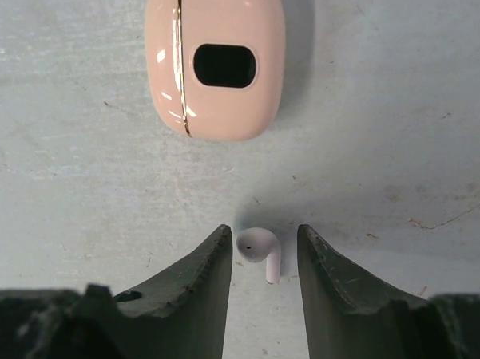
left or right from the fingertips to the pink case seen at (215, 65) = Left
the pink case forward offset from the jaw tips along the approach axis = 1.3 cm
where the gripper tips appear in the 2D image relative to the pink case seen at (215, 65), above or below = Below
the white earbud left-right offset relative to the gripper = 0.2 cm left
